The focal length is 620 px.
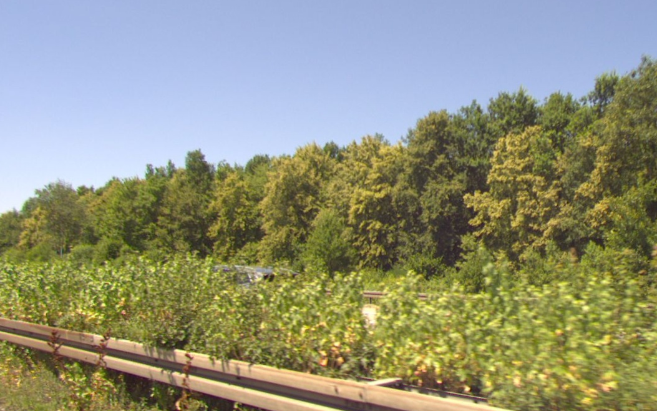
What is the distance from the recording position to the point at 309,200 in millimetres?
59988

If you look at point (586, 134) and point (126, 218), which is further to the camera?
point (126, 218)

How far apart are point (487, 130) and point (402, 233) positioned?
11150mm

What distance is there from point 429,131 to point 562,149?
11.1 metres

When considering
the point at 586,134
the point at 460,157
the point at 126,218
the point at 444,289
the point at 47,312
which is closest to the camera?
the point at 444,289

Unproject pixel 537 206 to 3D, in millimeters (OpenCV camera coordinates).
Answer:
(14498, -8, 41723)

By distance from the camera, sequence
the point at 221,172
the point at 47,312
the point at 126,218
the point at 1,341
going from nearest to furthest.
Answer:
the point at 47,312, the point at 1,341, the point at 126,218, the point at 221,172

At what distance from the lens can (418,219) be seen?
4883 centimetres

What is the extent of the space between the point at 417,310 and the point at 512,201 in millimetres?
40796

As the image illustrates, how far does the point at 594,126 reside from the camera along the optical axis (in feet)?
139

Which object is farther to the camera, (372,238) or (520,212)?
(372,238)

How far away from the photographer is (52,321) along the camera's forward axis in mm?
8163

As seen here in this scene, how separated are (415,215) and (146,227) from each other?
1735 inches

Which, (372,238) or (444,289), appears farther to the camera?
(372,238)

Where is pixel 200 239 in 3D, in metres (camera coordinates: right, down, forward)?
(-14.91, 4.02, 77.39)

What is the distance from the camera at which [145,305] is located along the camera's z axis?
6992mm

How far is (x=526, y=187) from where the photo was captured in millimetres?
42348

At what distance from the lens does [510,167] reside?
140 ft

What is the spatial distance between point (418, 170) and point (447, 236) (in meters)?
5.67

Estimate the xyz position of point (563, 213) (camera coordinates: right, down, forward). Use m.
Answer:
(15.46, 0.44, 39.40)

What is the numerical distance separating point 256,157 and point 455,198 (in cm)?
3271

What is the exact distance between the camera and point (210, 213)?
71.1 meters

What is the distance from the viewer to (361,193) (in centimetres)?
5343
